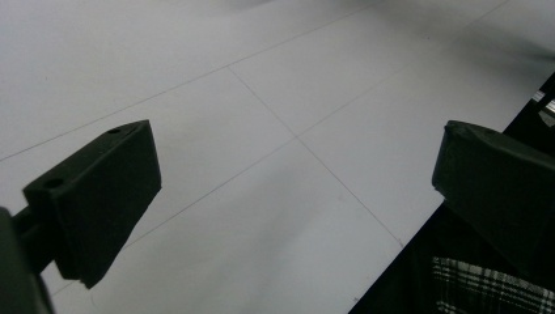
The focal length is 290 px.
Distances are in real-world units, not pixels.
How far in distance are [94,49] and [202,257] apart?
19.8 centimetres

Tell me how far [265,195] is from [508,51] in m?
0.361

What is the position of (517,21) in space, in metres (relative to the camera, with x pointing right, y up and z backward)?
(0.329, 0.186, -0.387)

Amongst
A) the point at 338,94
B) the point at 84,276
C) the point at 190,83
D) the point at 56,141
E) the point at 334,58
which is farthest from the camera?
the point at 334,58

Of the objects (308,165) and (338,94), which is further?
(338,94)

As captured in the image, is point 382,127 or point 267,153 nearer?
point 267,153

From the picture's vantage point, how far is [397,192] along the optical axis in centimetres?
21.2

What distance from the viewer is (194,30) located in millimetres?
270

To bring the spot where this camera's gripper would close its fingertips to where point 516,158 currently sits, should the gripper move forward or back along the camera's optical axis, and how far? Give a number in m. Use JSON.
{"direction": "back", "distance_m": 0.047}

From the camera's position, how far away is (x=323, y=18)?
1.034 ft

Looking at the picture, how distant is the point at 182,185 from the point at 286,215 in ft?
0.232

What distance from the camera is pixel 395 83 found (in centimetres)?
27.7

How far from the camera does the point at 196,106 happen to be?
0.222 metres

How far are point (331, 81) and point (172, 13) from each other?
17.0 cm

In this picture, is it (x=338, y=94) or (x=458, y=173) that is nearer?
(x=458, y=173)

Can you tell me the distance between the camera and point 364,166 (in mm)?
219

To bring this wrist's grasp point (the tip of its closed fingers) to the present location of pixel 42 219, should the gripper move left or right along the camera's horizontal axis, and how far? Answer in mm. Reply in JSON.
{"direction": "left", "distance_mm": 51}

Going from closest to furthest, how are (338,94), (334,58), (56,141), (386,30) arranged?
(56,141), (338,94), (334,58), (386,30)

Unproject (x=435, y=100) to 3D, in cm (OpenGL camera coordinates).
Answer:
(15.2, 5.5, -27.3)

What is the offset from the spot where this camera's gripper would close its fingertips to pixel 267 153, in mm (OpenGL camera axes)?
(-12, -2, -103)

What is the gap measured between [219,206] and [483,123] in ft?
0.841

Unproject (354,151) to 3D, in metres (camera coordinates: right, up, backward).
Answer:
(0.060, 0.005, -0.225)

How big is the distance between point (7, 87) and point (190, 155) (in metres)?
0.142

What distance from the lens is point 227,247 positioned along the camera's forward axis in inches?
6.70

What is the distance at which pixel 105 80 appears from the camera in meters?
0.221

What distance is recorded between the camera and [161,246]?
0.539ft

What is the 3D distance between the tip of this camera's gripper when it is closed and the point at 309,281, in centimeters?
10.0
